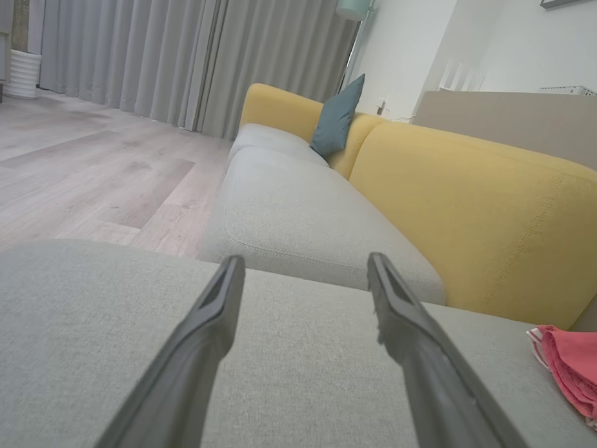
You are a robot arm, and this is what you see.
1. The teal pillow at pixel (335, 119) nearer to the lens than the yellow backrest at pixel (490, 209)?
no
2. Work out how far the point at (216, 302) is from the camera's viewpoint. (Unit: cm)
It's about 8.5 centimeters away.
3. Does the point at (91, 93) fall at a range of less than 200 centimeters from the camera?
no
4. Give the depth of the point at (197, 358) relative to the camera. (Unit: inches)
2.7 inches, roughly.
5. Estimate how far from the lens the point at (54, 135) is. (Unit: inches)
Around 76.1 inches.
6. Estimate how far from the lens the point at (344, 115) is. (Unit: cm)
183.0 centimeters, roughly.
